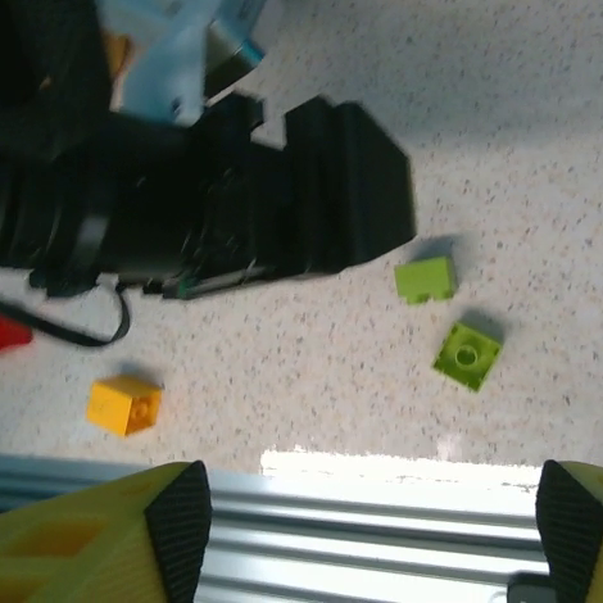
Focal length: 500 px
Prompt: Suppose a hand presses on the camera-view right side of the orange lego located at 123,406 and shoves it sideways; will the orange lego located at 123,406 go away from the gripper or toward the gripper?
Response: away from the gripper

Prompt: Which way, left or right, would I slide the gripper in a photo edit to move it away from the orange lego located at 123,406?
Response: right

